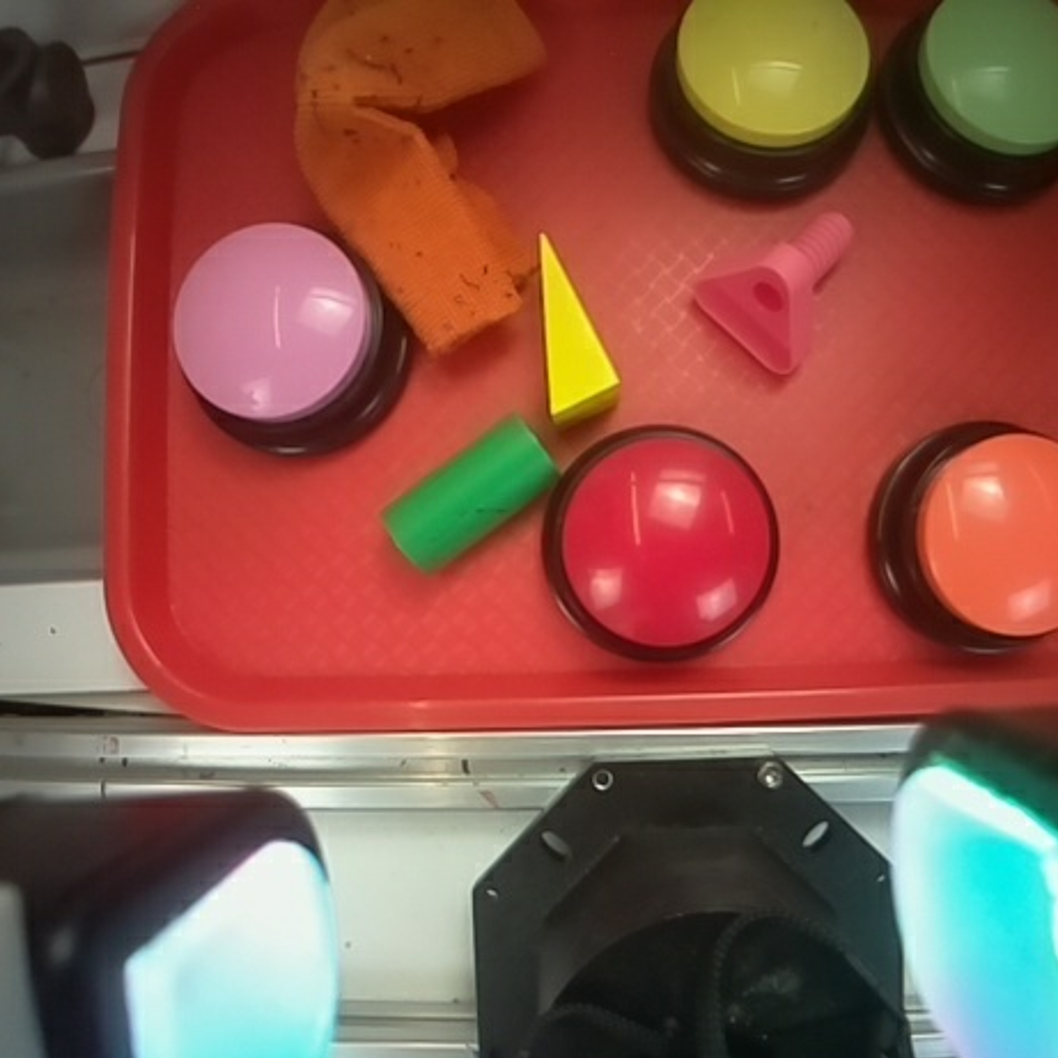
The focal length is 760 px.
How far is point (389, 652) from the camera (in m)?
0.284
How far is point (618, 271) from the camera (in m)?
0.288
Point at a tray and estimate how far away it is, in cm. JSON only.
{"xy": [157, 623], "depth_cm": 27.9}
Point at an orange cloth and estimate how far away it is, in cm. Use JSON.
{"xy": [409, 187], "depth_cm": 25.6}
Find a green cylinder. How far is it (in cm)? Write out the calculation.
Position in the image: (469, 492)
Opposite edges: (400, 549), (541, 443)
Size in pixels = √((541 − 400)² + (549 − 443)²) = 176 px
Real size ≈ 6.1 cm
Depth = focal length × real size ÷ size in pixels = 760 × 6.1 ÷ 176 = 26.3 cm
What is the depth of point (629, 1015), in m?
0.195
